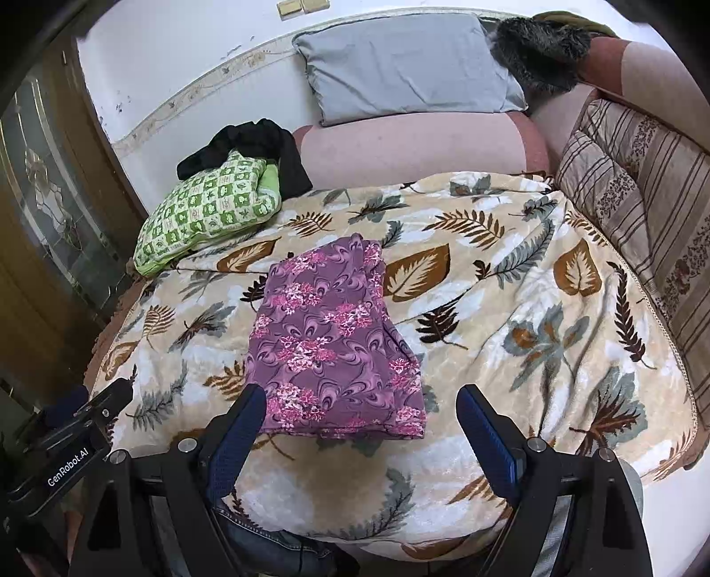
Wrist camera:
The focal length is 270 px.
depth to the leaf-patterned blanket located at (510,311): 35.6 centimetres
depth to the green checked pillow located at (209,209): 60.1 centimetres
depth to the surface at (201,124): 76.3 centimetres
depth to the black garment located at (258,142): 64.7 centimetres
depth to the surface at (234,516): 28.8 centimetres
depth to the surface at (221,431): 8.1 centimetres
